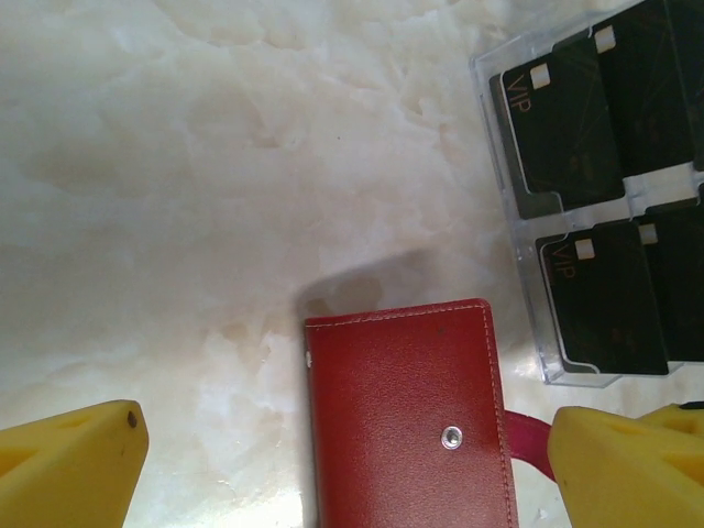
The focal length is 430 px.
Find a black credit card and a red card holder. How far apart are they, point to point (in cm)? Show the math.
Black credit card: at (605, 305), depth ≈ 24.1 cm
Red card holder: at (402, 376), depth ≈ 16.6 cm
Difference across the image ≈ 12.6 cm
Depth difference = 24.1 − 16.6 = 7.5 cm
Distance = √(difference across the image² + depth difference²) = √(12.6² + 7.5²) = 14.7 cm
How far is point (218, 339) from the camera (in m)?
0.158
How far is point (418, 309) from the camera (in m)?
0.171
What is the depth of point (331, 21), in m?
0.197
